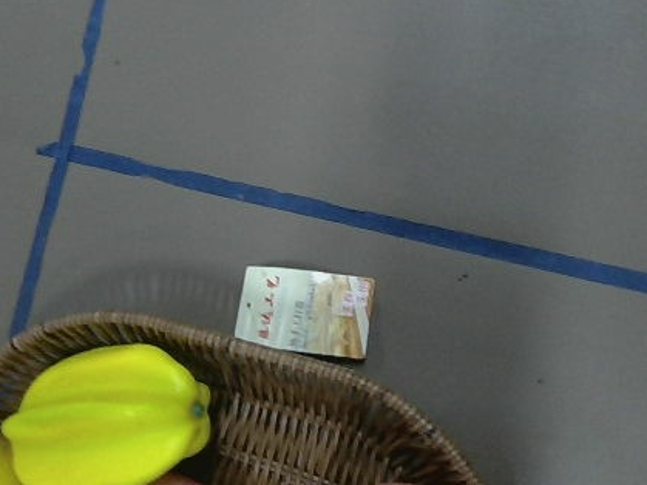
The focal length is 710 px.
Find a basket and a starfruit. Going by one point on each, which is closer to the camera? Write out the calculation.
Basket: pixel (308, 433), depth: about 36.7 cm
Starfruit: pixel (111, 416), depth: about 31.5 cm
Depths: 31.5 < 36.7
Closer: starfruit
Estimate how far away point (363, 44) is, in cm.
38.5
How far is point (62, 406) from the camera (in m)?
0.323
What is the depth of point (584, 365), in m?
0.353
